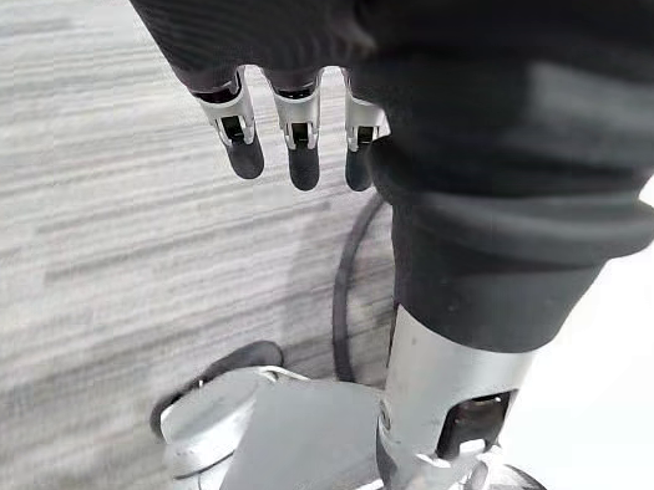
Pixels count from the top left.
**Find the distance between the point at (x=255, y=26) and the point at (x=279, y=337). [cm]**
Somewhere around 50.3 centimeters.

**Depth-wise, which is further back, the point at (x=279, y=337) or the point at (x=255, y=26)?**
That would be the point at (x=279, y=337).

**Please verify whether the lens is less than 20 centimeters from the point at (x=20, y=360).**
no

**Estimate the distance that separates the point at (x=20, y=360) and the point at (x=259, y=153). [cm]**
They're about 50.3 centimeters apart.

